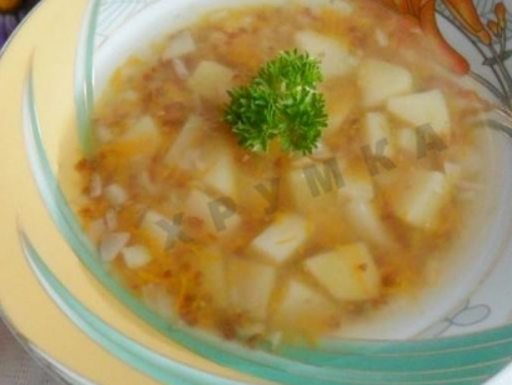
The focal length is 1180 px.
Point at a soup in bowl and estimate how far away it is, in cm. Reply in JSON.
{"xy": [284, 178], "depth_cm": 40.8}
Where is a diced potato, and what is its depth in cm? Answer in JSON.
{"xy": [346, 273], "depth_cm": 38.9}
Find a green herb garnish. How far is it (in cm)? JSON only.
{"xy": [280, 105], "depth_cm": 40.0}
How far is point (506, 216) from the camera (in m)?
0.389
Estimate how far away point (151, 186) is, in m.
0.407
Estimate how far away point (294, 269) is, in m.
0.391
